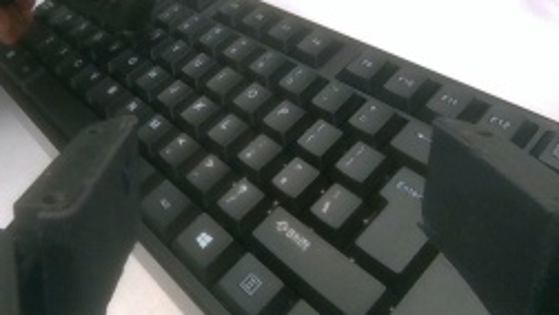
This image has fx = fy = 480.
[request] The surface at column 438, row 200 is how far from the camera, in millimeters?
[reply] ~100 millimeters
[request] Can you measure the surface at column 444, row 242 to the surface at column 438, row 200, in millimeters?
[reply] ~8 millimeters
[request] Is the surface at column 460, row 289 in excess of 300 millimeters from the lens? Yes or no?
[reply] No
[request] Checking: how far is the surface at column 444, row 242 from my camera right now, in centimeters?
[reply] ~9.9 centimeters
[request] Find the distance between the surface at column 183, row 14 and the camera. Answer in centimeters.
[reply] ~25.6 centimeters
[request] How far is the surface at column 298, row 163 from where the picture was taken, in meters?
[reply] ~0.180 meters
